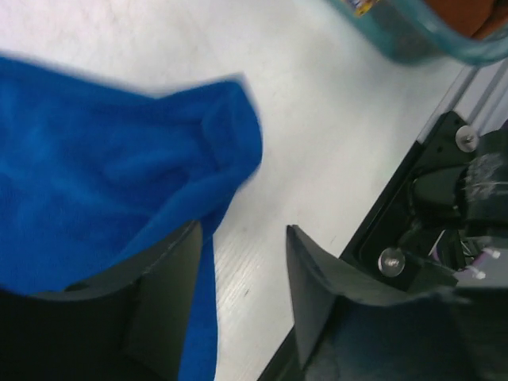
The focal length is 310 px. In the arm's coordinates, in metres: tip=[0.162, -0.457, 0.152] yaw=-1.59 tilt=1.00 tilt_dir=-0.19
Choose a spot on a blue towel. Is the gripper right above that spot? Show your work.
Blue towel: pixel (106, 168)
Going straight down, the gripper lands at: (210, 226)
Gap right in the image ≈ -0.086 m
Gap up in the image ≈ 0.045 m
Image right, in the arm's axes = (cos(yaw), sin(yaw)) = (cos(-1.59), sin(-1.59)) = (-0.019, -1.000)
Image up, in the arm's axes = (-sin(yaw), cos(yaw)) = (1.000, -0.019)
Move = gap right × image right + gap up × image up = -0.086 × (-0.019, -1.000) + 0.045 × (1.000, -0.019) = (0.047, 0.085) m
New position = tip + move = (0.162, -0.457) + (0.047, 0.085) = (0.209, -0.372) m
Length of the move = √(0.047² + 0.085²) = 0.097 m
Lined up (within 0.02 m)? 0.097 ≥ 0.02, so no
